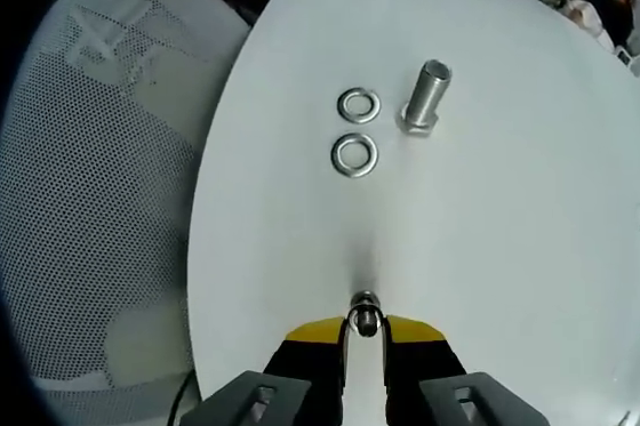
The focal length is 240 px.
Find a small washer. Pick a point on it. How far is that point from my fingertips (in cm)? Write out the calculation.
Where the fingertips would meet: at (373, 309), depth ≈ 12.8 cm
Small washer: at (354, 118), depth ≈ 18.6 cm
Ahead = object depth − fingertip depth = 18.6 − 12.8 = 5.8 cm
Right of the fingertips ≈ -1.0 cm
Down from the fingertips ≈ -13.1 cm
Straight-line distance = √(ahead² + right² + down²) = √(5.8² + (-1.0)² + (-13.1)²) = 14.4 cm
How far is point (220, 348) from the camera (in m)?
0.16
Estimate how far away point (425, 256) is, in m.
0.17
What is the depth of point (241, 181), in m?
0.18
